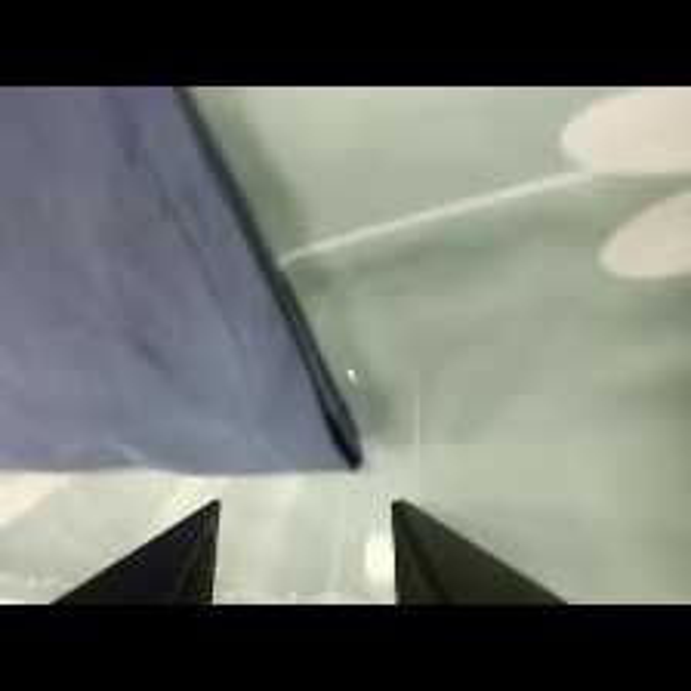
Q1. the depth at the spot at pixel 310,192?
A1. 0.146 m.

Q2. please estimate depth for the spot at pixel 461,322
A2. 0.155 m.

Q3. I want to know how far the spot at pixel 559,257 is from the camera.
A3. 0.136 m.

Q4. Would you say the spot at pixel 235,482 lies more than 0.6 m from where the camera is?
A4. No.

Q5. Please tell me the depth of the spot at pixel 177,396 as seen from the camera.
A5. 0.205 m.

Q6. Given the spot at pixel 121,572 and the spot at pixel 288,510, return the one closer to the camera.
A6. The spot at pixel 121,572.

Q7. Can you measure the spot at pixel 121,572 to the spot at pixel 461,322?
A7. 0.089 m.

